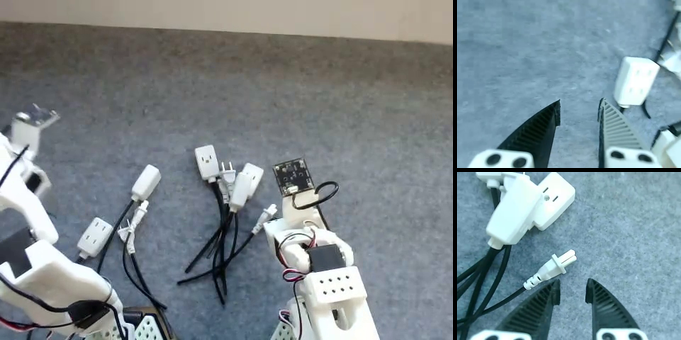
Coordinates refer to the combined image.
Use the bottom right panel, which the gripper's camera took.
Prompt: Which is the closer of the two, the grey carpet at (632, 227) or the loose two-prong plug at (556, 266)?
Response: loose two-prong plug

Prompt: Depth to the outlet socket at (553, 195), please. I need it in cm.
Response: 14.0

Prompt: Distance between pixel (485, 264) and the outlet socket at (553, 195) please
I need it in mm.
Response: 87

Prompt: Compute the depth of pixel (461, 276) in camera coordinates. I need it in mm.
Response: 143

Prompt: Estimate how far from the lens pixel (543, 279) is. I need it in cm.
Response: 14.1

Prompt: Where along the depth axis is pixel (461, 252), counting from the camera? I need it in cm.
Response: 14.9

